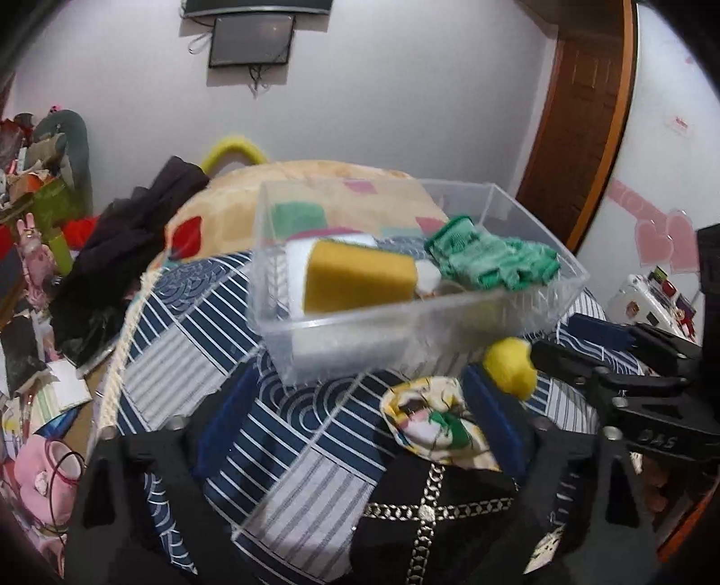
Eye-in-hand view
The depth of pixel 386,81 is 48.0 inches.
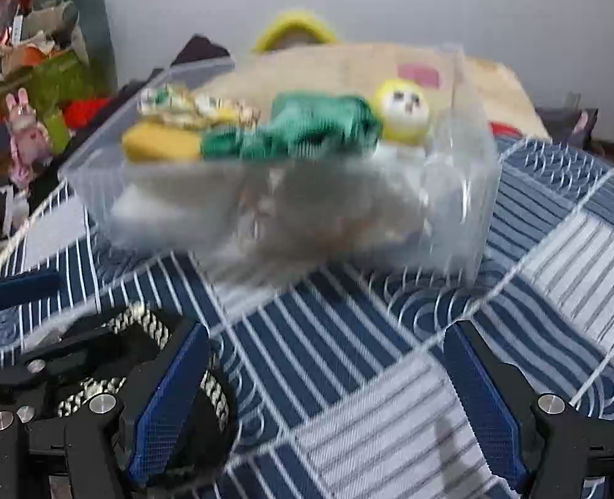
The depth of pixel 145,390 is 3.2 inches.
